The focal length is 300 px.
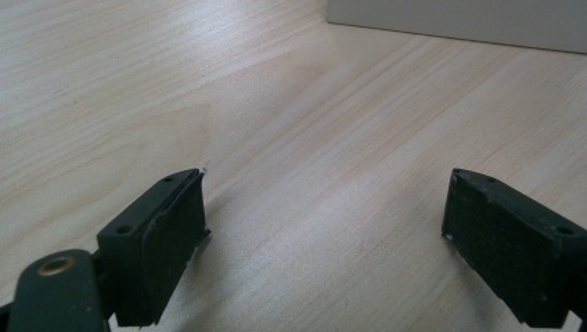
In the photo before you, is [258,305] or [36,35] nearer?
[258,305]

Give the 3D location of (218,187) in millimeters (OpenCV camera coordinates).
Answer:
(-28, 8, 115)

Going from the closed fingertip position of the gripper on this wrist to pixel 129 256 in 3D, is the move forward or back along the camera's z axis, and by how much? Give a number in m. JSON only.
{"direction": "back", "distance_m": 0.052}

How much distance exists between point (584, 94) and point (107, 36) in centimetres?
23.2

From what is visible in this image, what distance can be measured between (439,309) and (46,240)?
0.136 metres

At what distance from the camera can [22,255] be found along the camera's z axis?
103 mm

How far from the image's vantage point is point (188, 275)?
100mm

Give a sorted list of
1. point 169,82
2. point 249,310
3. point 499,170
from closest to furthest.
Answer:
point 249,310
point 499,170
point 169,82

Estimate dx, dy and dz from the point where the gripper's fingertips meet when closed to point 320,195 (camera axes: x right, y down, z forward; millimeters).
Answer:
(0, 5, 1)

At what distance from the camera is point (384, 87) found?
0.452 ft

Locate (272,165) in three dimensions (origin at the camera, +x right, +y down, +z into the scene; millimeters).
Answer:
(-8, 0, 120)

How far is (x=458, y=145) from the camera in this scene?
0.403 feet

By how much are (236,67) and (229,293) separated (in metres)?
0.101

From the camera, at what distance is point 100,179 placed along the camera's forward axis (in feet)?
0.383

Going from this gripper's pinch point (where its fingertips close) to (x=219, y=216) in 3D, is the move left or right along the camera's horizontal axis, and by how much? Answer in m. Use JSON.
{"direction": "left", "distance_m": 0.037}

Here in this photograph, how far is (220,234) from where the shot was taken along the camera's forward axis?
10.7 centimetres

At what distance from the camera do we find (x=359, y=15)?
15.7cm

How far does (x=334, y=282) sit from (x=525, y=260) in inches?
2.13

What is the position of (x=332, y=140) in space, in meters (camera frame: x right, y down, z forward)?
(0.017, -0.010, 0.125)

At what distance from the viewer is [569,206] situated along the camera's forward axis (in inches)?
4.32

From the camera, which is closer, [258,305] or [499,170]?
[258,305]

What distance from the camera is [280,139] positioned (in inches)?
4.92

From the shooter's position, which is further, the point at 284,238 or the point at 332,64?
the point at 332,64

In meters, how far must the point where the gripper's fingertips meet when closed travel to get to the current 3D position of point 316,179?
0.005

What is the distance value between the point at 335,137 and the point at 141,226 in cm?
8.3

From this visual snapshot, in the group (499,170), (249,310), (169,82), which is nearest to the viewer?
(249,310)

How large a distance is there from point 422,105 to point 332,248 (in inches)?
3.00
